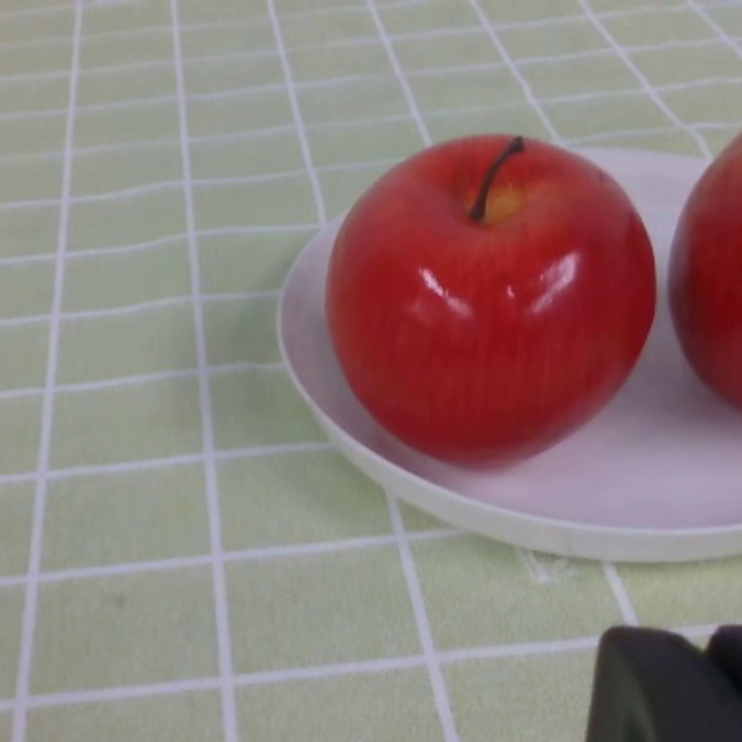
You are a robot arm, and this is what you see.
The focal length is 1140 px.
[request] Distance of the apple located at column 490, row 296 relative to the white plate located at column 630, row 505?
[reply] They're about 74 millimetres apart.
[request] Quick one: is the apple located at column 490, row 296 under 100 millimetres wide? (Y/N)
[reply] Y
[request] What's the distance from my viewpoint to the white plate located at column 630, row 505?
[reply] The white plate located at column 630, row 505 sits about 297 millimetres away.
